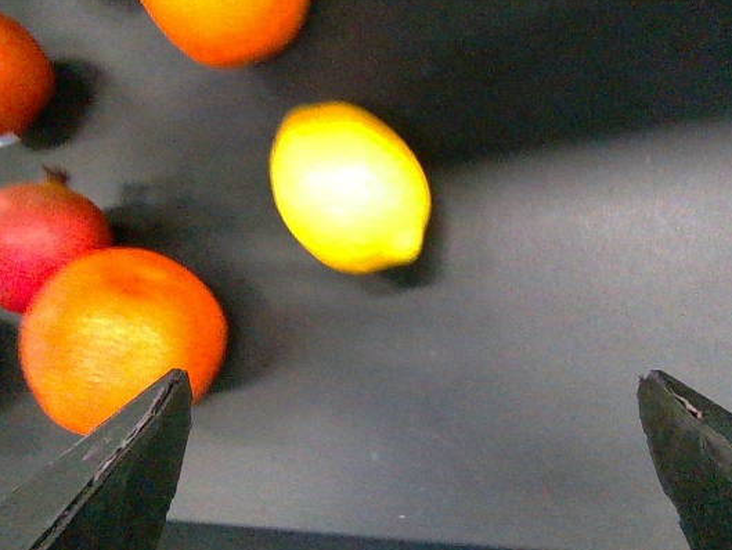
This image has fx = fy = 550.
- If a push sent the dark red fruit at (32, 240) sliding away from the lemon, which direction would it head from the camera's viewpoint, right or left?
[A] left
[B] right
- [A]
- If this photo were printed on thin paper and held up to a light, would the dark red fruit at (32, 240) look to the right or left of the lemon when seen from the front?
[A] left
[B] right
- [A]
